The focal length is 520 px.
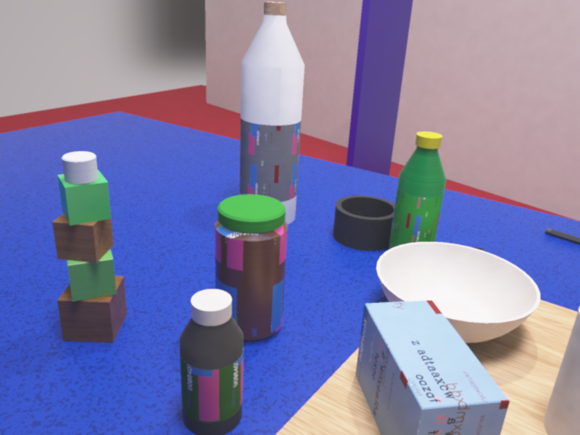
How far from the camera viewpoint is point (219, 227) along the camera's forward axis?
492 mm

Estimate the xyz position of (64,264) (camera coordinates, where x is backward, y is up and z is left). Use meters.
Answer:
(-0.647, -0.059, 0.280)

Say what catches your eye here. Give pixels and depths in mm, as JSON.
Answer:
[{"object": "block", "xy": [93, 315], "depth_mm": 498}, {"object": "bowl", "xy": [460, 286], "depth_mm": 616}, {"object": "box", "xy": [424, 374], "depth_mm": 372}]

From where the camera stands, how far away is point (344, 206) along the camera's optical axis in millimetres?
771

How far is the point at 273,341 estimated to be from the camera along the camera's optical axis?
1.734 feet

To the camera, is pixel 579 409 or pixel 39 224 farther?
pixel 39 224

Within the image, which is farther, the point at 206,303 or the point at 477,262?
the point at 477,262

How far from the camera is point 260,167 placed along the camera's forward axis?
0.744 meters

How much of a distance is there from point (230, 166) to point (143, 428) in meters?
0.675

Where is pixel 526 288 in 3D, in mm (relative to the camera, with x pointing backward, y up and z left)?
(-556, -76, -253)

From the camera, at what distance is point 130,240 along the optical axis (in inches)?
28.24

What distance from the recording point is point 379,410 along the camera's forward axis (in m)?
0.422

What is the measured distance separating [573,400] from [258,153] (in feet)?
1.594

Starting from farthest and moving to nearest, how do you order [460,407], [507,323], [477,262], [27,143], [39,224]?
1. [27,143]
2. [39,224]
3. [477,262]
4. [507,323]
5. [460,407]

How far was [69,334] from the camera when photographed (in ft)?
1.661

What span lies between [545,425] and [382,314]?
0.165 meters

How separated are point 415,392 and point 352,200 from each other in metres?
0.449

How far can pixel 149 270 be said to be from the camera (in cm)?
64.6
